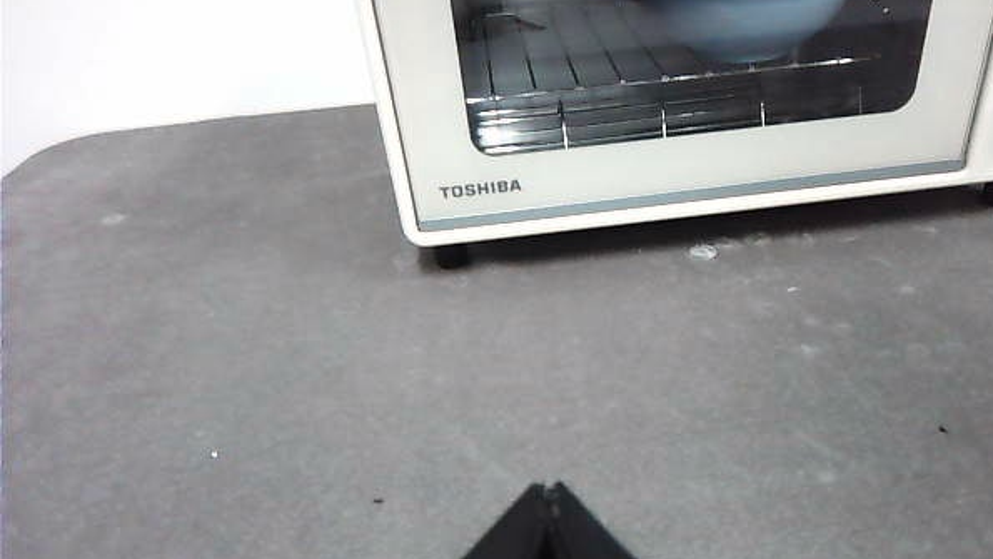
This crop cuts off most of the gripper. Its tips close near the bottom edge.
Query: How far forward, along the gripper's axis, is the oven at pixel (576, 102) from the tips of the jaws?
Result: 11.4 inches
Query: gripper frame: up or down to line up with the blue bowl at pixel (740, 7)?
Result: Up
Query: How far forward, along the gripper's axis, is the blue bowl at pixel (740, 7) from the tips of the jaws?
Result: 11.6 inches
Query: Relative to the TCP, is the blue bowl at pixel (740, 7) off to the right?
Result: Yes
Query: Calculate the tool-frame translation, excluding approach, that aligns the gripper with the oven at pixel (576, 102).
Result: 0.5 inches right, 2.2 inches up
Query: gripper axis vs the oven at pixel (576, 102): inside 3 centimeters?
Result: No
